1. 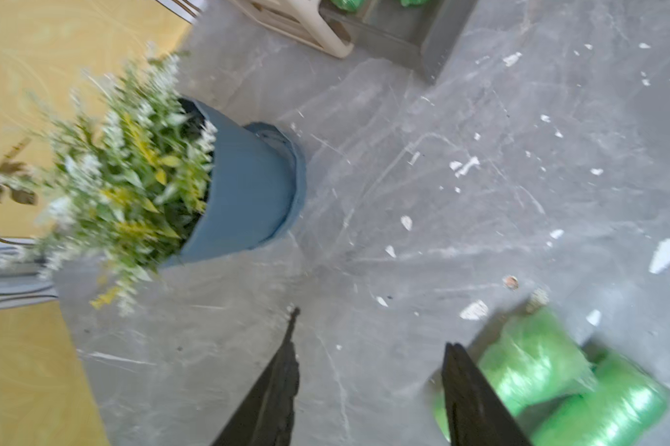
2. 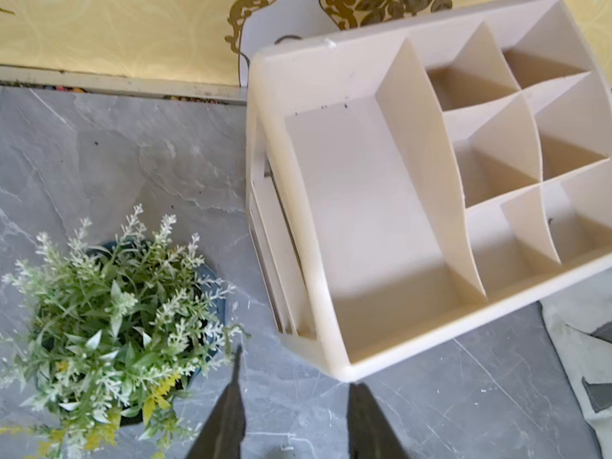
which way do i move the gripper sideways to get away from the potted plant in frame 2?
Right.
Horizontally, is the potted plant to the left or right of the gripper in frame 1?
Left.
